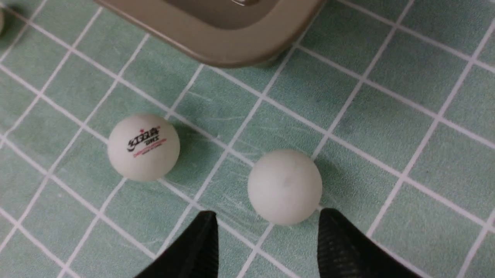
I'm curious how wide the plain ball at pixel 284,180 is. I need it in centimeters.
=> 3.8 cm
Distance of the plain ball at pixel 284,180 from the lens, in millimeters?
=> 173 mm
